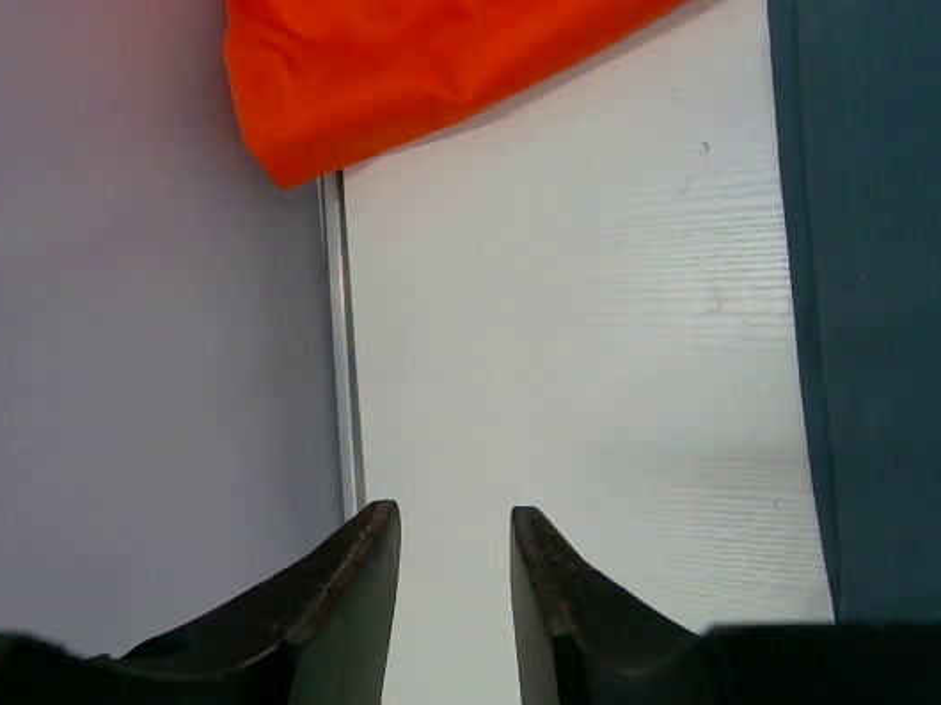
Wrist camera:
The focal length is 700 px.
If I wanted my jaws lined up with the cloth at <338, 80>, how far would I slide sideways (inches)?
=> 2.5 in to the left.
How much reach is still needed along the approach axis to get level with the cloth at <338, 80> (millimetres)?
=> About 260 mm.
